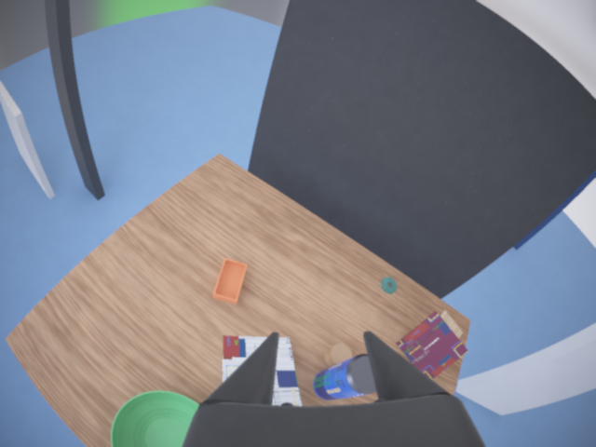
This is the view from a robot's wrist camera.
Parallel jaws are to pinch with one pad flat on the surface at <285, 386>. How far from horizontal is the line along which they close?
70°
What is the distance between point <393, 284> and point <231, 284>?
13 in
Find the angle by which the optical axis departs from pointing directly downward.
40°
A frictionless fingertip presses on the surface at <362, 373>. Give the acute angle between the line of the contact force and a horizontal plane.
90°
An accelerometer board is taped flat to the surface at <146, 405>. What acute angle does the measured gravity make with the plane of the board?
45°
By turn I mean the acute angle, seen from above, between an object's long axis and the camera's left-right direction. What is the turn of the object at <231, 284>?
82°
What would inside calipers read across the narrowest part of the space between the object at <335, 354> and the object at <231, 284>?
7 in
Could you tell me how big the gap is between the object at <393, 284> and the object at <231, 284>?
11 in
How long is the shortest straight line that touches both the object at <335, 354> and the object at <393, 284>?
6 in
